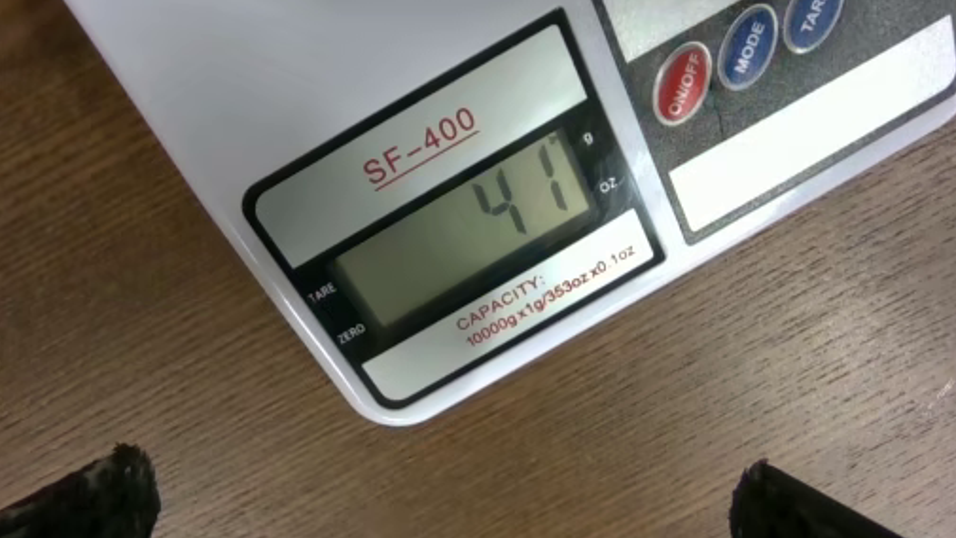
[INFO] Vertical direction from the gripper axis to the scale @ (x=485, y=122) in wrist view: up
[INFO] fingertips to the display @ (x=523, y=197) along approach axis: 4.4 centimetres
[INFO] the display @ (x=523, y=197) up/down from approach axis (gripper frame): up 3.3 centimetres
[INFO] the display @ (x=523, y=197) lateral offset from the jaws: right 1.4 centimetres
[INFO] the scale @ (x=485, y=122) ahead of fingertips along the approach axis: 4.4 centimetres
